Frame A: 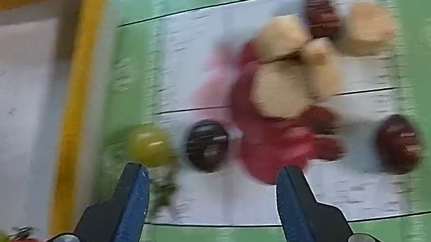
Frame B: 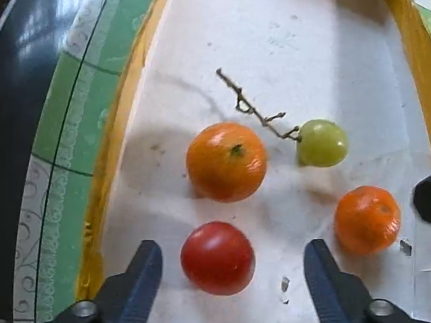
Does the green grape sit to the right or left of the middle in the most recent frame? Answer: right
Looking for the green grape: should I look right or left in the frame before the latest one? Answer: left
